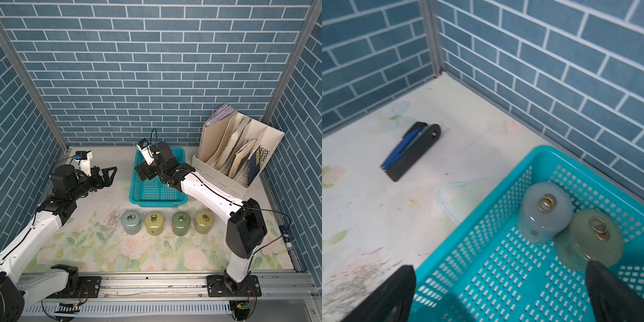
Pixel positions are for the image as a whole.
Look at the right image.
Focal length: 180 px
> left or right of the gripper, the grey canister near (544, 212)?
Right
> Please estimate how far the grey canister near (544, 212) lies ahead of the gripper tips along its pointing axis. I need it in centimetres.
16.3 centimetres
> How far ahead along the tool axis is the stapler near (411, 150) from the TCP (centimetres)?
31.7 centimetres
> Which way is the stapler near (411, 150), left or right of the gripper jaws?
Left
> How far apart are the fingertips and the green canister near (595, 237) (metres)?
0.242 metres
